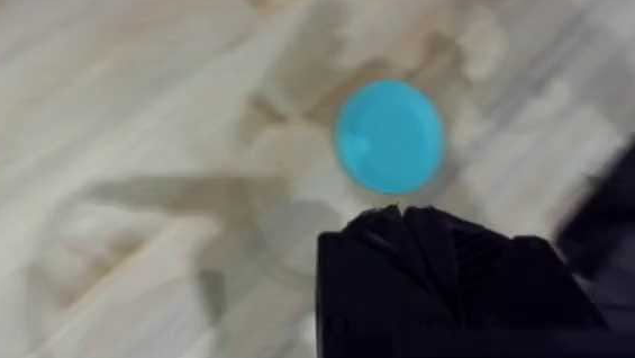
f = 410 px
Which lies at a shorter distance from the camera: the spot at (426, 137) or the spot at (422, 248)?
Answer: the spot at (422, 248)
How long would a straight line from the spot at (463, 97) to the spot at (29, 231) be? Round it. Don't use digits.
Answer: forty-three centimetres
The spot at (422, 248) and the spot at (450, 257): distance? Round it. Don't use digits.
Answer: one centimetre
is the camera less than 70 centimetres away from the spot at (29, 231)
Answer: yes
